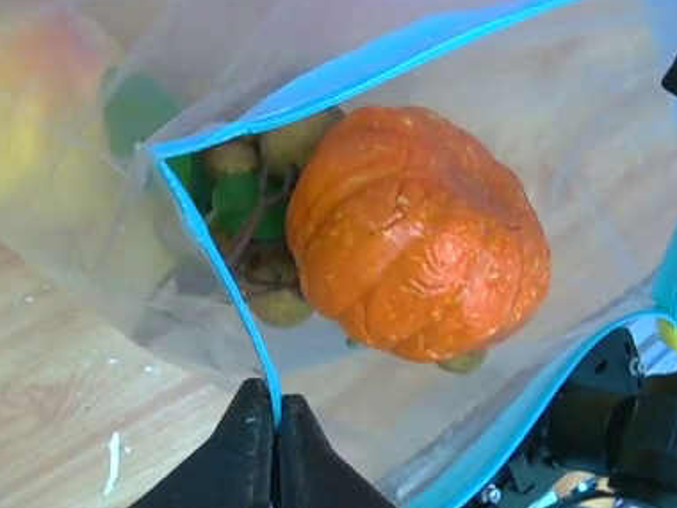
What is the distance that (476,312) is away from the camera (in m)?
0.188

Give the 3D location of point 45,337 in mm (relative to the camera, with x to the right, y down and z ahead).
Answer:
(-154, 44, 351)

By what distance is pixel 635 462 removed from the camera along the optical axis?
1.429ft

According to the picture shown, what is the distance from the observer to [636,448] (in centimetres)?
43.9

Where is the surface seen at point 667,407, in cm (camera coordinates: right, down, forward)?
(20.3, 9.5, 44.0)

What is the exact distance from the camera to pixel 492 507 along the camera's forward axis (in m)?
0.501

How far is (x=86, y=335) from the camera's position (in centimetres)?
36.2

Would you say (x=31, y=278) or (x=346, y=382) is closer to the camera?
(x=31, y=278)

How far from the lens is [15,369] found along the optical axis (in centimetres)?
34.2

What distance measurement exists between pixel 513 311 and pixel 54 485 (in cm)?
27.3

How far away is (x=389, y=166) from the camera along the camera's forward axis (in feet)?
0.618

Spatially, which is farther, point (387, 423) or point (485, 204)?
point (387, 423)

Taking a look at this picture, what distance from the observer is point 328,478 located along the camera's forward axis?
9.0cm

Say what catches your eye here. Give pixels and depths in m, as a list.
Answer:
- yellow-pink fruit (20, 93): 0.335 m
- orange pumpkin-like fruit (414, 232): 0.181 m

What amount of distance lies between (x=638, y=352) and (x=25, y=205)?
498mm

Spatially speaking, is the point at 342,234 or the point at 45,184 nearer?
the point at 342,234

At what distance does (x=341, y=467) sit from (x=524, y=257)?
114 millimetres

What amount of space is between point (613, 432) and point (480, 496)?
0.102m
